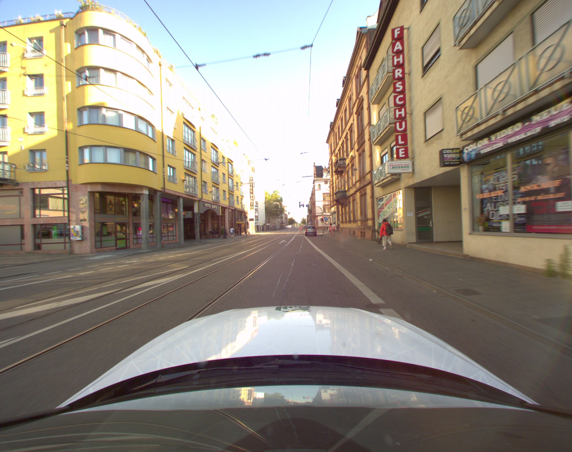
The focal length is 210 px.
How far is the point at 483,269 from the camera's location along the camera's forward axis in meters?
5.91

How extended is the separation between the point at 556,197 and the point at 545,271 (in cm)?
172

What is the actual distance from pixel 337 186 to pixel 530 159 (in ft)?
88.4

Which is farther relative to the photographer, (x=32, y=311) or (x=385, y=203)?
(x=385, y=203)

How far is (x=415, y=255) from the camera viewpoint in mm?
8985

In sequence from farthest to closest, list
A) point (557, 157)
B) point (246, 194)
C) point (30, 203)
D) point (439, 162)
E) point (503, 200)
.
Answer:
point (246, 194), point (30, 203), point (439, 162), point (503, 200), point (557, 157)

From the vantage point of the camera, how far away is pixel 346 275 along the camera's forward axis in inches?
269

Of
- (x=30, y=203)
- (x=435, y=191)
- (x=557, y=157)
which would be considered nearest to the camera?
(x=557, y=157)

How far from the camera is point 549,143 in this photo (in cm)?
541

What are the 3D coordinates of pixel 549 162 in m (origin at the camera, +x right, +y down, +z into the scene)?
(6.32, -1.50, 5.21)

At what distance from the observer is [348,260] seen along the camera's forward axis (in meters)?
9.63

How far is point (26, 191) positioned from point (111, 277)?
46.6 feet

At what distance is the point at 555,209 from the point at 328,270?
579 cm

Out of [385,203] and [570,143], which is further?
[385,203]

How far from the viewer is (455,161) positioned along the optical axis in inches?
291

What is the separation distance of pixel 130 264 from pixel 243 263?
7.42 meters

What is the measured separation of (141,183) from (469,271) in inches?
787

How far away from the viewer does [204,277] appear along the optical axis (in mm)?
7786

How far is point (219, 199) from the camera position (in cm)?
3197

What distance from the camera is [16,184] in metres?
15.6

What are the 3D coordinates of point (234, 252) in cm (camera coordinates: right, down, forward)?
(-401, 194, 1538)

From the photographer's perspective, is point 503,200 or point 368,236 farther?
point 368,236

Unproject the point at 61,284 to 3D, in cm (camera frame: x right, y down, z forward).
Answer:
(-905, 233, 849)
